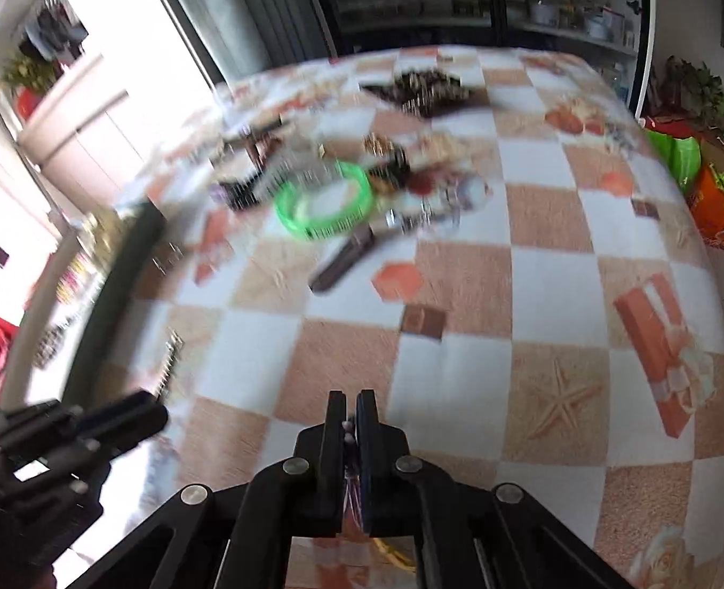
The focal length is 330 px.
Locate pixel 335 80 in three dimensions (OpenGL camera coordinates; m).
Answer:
(-0.034, 0.315, -0.408)

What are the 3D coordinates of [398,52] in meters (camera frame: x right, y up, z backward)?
(0.066, 0.408, -0.439)

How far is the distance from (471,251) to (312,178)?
14.7cm

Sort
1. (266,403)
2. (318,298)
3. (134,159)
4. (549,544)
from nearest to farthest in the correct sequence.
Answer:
(549,544) → (266,403) → (318,298) → (134,159)

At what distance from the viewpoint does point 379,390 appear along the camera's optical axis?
6.70 inches

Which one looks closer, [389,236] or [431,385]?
[431,385]

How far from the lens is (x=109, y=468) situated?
0.338 feet

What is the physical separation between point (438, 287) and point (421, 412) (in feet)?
0.248

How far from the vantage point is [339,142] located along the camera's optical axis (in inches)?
11.97

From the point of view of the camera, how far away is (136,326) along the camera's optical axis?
0.240m

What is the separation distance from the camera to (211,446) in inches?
6.73

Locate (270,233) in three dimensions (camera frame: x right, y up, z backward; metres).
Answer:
(-0.073, 0.049, -0.253)

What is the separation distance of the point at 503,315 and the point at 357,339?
0.284ft

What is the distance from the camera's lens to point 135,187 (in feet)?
1.257

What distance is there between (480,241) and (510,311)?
5.4cm

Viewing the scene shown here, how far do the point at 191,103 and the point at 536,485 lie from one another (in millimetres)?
912

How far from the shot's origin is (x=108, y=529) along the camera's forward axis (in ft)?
0.476

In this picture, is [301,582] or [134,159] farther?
[134,159]

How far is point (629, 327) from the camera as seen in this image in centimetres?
14.6

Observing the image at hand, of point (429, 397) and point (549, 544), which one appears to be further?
point (429, 397)

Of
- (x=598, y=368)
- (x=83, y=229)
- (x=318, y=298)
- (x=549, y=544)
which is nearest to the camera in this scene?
(x=549, y=544)

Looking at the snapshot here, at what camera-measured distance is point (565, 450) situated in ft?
0.418

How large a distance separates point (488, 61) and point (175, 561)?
557 mm
